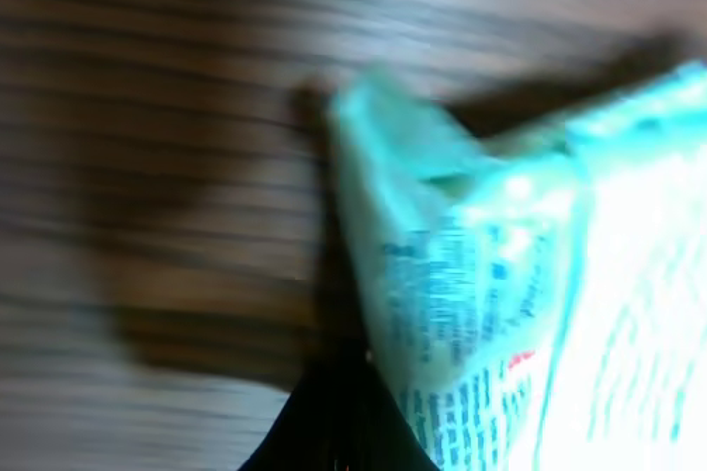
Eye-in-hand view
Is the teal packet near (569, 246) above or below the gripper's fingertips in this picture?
Above
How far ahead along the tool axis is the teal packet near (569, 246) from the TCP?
0.4 in
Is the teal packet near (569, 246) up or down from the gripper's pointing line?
Up
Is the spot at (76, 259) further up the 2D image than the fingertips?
Yes
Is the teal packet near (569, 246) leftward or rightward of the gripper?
Right
